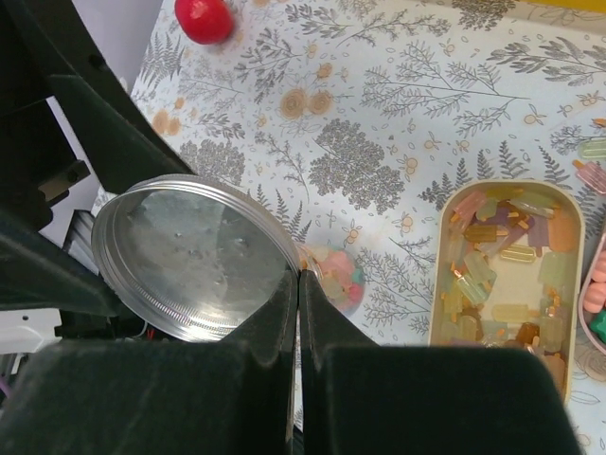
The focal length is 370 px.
Give the depth of pixel (500, 165) relative to the camera. In mm, please. Tell me briefly. -> The camera is 333 millimetres from pixel (500, 165).
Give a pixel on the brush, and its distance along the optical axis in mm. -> There isn't a brush in this view.
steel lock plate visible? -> No.
Give a pixel on a round metal lid, and its distance along the optical axis in mm. -> (185, 254), 156 millimetres
